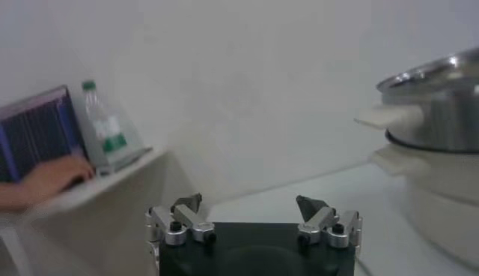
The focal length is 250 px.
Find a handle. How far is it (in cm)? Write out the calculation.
Location: (383, 117)
Edges: (356, 117), (423, 117)
Size in the image = 423 - 356 = 67 px
Actual size ≈ 8.0 cm
Depth = focal length · actual size / size in the image = 250 · 8.0 / 67 = 29.9 cm
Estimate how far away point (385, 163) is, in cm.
31.6
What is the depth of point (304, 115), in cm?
64.7
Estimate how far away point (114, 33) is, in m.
0.688
